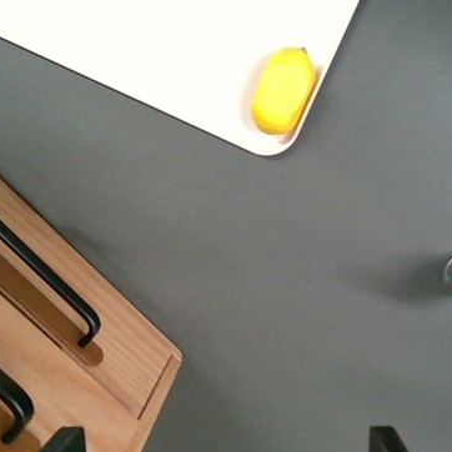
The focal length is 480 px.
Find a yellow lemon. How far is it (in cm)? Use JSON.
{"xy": [287, 79], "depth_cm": 43.6}
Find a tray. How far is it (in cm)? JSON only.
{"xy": [181, 41], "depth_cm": 47.3}
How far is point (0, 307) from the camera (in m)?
0.389
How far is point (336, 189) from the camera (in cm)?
51.3
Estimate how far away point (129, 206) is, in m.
0.538
